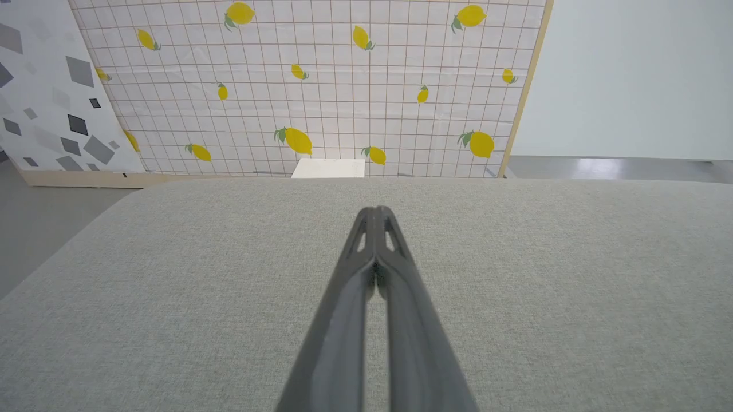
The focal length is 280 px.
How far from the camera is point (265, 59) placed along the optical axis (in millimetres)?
779

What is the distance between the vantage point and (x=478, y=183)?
41.7 cm

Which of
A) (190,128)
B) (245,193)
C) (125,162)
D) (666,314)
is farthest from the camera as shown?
(125,162)

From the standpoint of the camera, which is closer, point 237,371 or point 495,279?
point 237,371

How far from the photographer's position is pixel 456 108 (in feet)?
2.76

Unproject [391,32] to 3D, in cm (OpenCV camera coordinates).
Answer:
(7.0, -43.4, 73.4)

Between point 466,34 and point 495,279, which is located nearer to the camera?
point 495,279

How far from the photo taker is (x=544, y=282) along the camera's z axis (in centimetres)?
25.4

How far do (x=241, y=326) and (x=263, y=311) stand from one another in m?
0.02

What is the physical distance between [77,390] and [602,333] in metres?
0.40

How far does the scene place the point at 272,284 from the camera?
258 millimetres

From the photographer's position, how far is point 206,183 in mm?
436

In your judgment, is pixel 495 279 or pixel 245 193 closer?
pixel 495 279

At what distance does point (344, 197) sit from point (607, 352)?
30.2cm

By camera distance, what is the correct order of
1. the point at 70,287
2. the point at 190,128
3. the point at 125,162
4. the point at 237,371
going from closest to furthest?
the point at 237,371 < the point at 70,287 < the point at 190,128 < the point at 125,162

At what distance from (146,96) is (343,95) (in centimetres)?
61.6

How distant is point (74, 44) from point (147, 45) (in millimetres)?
220

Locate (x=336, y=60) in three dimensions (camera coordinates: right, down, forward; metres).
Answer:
(-0.080, -0.379, 0.776)

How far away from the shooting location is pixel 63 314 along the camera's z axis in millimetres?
236

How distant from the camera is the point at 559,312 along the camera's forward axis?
229 millimetres

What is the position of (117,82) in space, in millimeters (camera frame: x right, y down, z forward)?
(-757, -346, 822)

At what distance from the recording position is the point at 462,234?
310 millimetres

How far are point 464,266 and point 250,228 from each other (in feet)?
0.79
